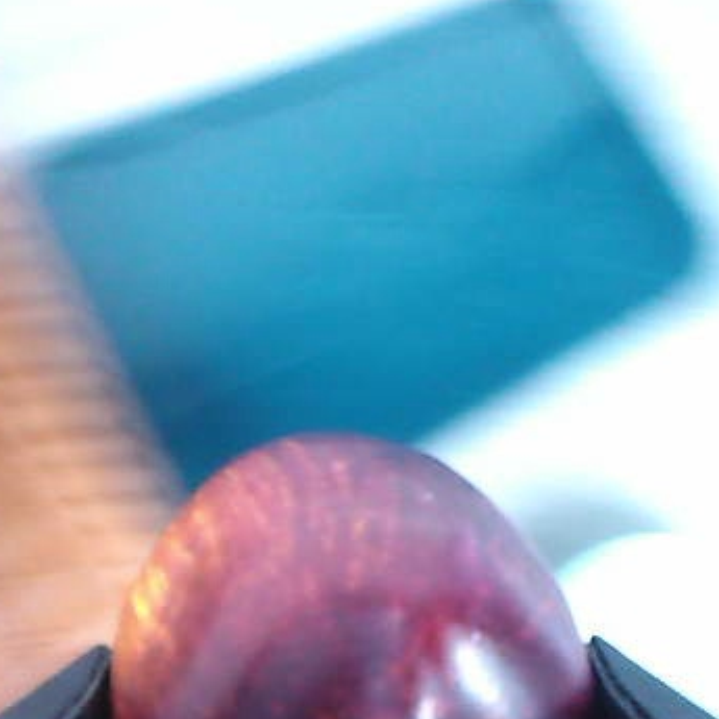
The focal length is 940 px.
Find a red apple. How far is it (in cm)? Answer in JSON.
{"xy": [353, 680], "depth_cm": 9.3}
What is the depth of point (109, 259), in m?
0.330
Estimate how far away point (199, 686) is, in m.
0.098
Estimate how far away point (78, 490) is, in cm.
26.1
